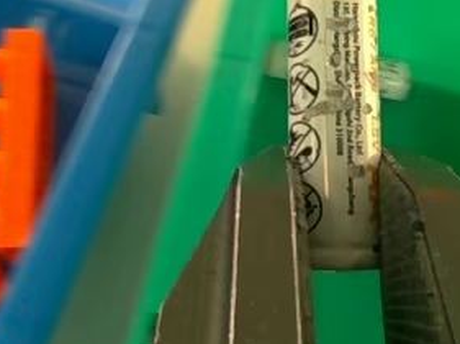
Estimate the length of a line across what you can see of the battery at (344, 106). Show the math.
Real size ≈ 1.3 cm
Endpoints: (289, 108), (379, 106)
Apparent size = sqrt((379 - 289)^2 + (108 - 106)^2) = 90 px
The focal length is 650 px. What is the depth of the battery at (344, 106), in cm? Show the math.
Depth = focal length * real size / apparent size = 650 * 1.3 / 90 = 9.4 cm
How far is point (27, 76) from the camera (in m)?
0.184
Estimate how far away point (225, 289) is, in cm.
6.3
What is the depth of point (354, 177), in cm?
8.9
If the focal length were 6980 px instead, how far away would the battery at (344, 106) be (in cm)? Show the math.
Depth = focal length * real size / apparent size = 6980 * 1.3 / 90 = 100.8 cm
